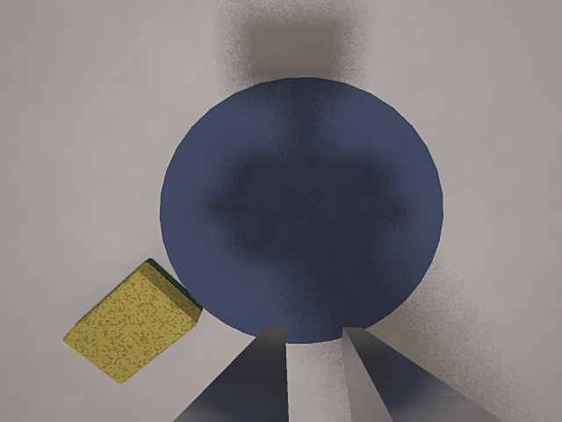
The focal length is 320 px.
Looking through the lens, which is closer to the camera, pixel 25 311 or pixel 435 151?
pixel 435 151

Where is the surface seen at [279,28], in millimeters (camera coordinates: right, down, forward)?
(-1, -117, 205)

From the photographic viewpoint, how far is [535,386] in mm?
291

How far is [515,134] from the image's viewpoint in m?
0.222

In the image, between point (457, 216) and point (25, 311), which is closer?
point (457, 216)

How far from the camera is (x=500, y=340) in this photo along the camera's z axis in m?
0.276

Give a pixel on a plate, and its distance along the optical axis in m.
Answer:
[301,209], 0.239 m

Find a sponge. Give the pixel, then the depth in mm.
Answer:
[135, 322], 249 mm

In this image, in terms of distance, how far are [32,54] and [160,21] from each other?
0.090m

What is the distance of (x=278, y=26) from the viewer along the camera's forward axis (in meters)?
0.205

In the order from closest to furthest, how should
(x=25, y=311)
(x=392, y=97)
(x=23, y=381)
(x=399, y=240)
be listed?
(x=392, y=97) → (x=399, y=240) → (x=25, y=311) → (x=23, y=381)

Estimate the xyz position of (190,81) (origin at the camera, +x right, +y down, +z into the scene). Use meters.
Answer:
(-0.061, -0.088, 0.216)

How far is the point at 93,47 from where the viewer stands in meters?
0.211

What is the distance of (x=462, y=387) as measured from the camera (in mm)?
293

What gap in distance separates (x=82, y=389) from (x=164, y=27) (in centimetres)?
32.6

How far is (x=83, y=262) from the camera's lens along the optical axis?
26.2cm

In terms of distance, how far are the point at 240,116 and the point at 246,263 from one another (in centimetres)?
11.3

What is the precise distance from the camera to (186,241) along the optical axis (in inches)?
9.32
